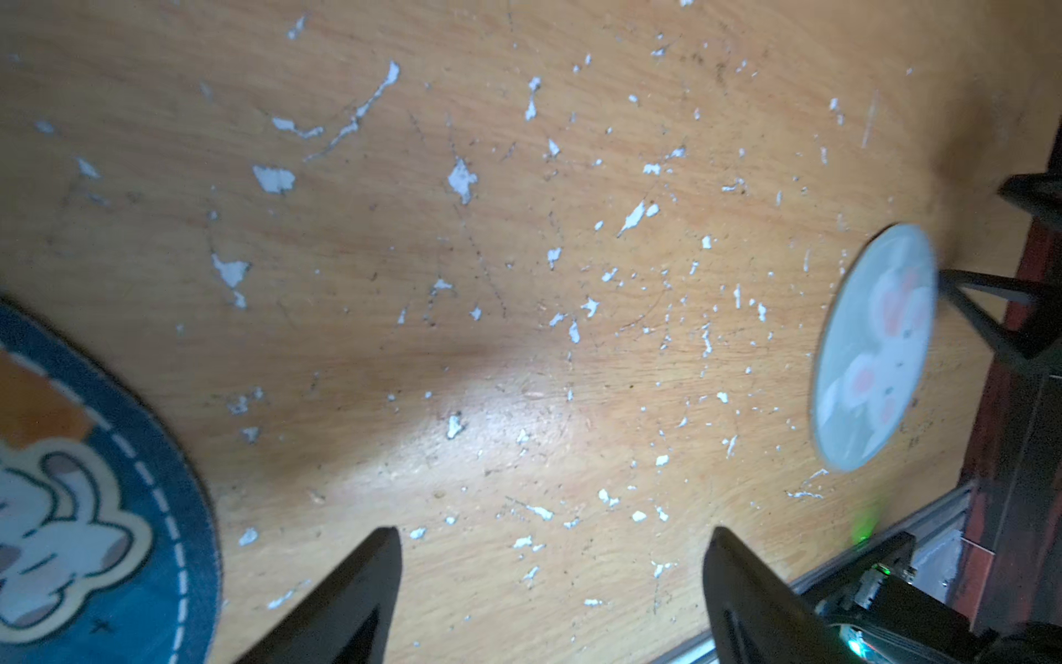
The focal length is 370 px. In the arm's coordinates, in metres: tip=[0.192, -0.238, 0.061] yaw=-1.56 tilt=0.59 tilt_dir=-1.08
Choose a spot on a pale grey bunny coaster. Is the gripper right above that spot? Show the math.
Pale grey bunny coaster: at (874, 351)
Going straight down, the gripper lands at: (466, 451)
Error right in the image ≈ 0.314 m
Error up in the image ≈ -0.005 m, ignoring height (the point only appears above the landing spot because of the viewpoint)
Image right, in the arm's axes = (cos(yaw), sin(yaw)) = (cos(-1.56), sin(-1.56)) = (0.011, -1.000)
Image up, in the arm's axes = (-sin(yaw), cos(yaw)) = (1.000, 0.011)
Move = error right × image right + error up × image up = 0.314 × (0.011, -1.000) + (-0.005) × (1.000, 0.011) = (-0.002, -0.314) m
Target = tip + move = (0.192, -0.238) + (-0.002, -0.314) = (0.190, -0.552) m
Distance to move = √((-0.002)² + (-0.314)²) = 0.314 m
Lined up (within 0.02 m)? 0.314 ≥ 0.02, so no
